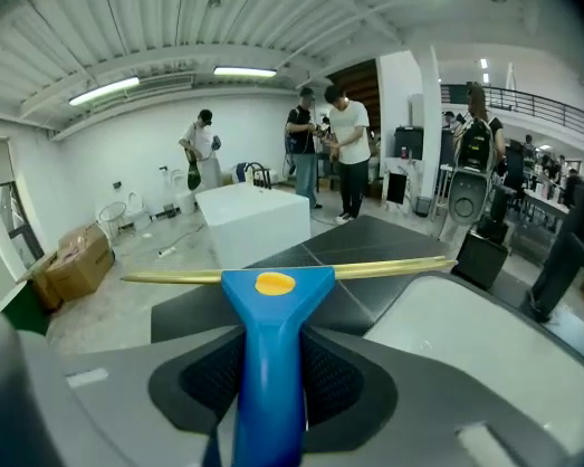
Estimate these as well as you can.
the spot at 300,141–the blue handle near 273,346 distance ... 242 cm
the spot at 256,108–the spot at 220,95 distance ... 97 cm
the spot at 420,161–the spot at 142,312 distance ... 362 cm
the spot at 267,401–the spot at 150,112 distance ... 487 cm
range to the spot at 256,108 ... 382 cm
